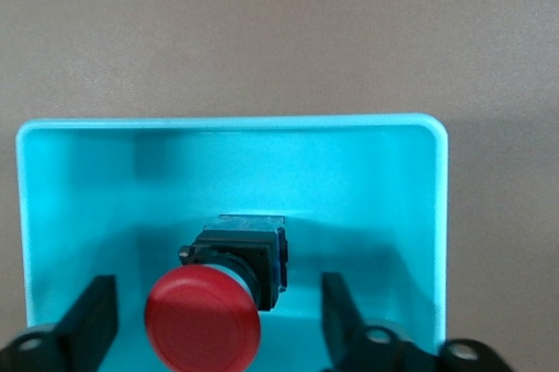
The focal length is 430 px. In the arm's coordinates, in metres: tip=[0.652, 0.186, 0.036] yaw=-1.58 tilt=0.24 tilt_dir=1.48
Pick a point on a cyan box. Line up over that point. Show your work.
Cyan box: pixel (223, 126)
Where the gripper would land: (220, 289)
Offset right in the picture ≈ 0.010 m
Offset up in the picture ≈ 0.065 m
Picture right, in the arm's axes = (cos(yaw), sin(yaw)) = (cos(-1.58), sin(-1.58)) = (-0.009, -1.000)
Picture up, in the arm's axes = (-sin(yaw), cos(yaw)) = (1.000, -0.009)
Move = offset right · picture right + offset up · picture up = 0.010 · (-0.009, -1.000) + 0.065 · (1.000, -0.009) = (0.065, -0.011) m
New position = tip + move = (0.652, 0.186) + (0.065, -0.011) = (0.717, 0.175) m
Length of the move = √(0.065² + (-0.011)²) = 0.066 m
Lined up to begin with (within 0.02 m)? 0.066 ≥ 0.02, so no
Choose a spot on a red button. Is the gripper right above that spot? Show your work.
Red button: pixel (202, 325)
Where the gripper would land: (220, 289)
Offset right in the picture ≈ 0.006 m, ignoring height (the point only appears left of the landing spot because of the viewpoint)
Offset up in the picture ≈ 0.005 m, ignoring height (the point only appears below the landing spot because of the viewpoint)
Picture right, in the arm's axes = (cos(yaw), sin(yaw)) = (cos(-1.58), sin(-1.58)) = (-0.009, -1.000)
Picture up, in the arm's axes = (-sin(yaw), cos(yaw)) = (1.000, -0.009)
Move = offset right · picture right + offset up · picture up = 0.006 · (-0.009, -1.000) + 0.005 · (1.000, -0.009) = (0.005, -0.006) m
New position = tip + move = (0.652, 0.186) + (0.005, -0.006) = (0.657, 0.180) m
Length of the move = √(0.005² + (-0.006)²) = 0.008 m
Lined up (within 0.02 m)? 0.008 < 0.02, so yes
